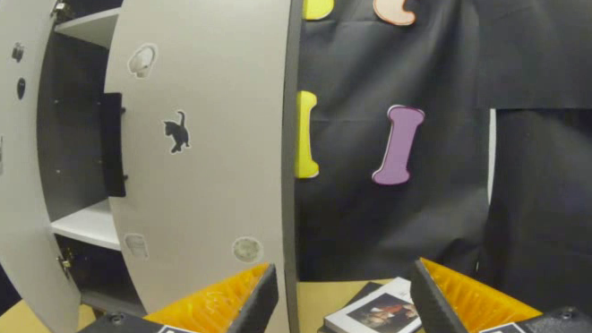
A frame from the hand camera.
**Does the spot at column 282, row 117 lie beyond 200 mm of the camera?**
Yes.

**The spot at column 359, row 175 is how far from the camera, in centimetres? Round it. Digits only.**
91

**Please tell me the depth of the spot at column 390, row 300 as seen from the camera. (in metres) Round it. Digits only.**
0.59

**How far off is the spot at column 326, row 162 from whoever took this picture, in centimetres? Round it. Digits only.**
91

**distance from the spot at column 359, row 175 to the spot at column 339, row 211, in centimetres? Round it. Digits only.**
16

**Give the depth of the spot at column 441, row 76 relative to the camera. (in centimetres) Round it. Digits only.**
86

